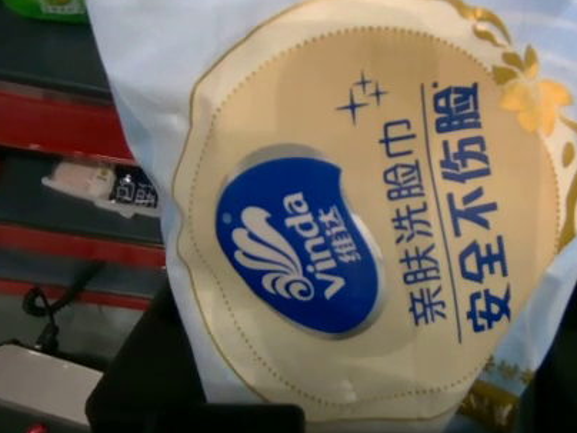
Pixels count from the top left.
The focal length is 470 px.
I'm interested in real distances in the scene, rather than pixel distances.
Say how far point 394,199 is from point 216,162. No need to be exact.
about 1 inch

Let me know the depth of point 104,285. No need to be exact.
about 43 inches

Estimate how far from the lens point 186,227 is. No need to be exact.
about 3 inches

Distance from point 190,112 to point 104,285? No need to be exact.
about 44 inches

Say whether point 417,209 is located less than 4 inches from the camera that shot this. Write 1 for yes and 0 for no.
1

